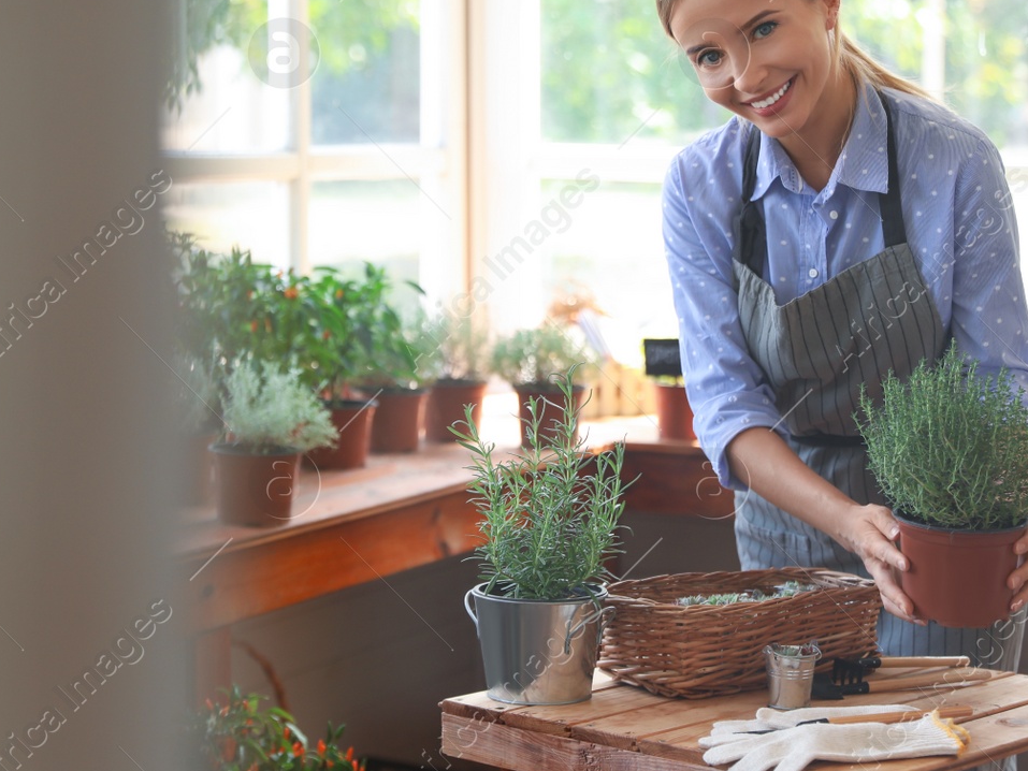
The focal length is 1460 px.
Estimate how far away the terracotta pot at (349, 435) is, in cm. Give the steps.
Edges: (341, 400), (341, 470)
Real span ≈ 12.8 cm
Span in the image = 470 - 400 = 70 px
Distance from the camera = focal length · real span / span in the image = 1460 · 12.8 / 70 = 267.0 cm
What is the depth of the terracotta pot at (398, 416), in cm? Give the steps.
Edges: (398, 387), (398, 453)
Real span ≈ 12.9 cm
Span in the image = 453 - 387 = 66 px
Distance from the camera = focal length · real span / span in the image = 1460 · 12.9 / 66 = 285.4 cm
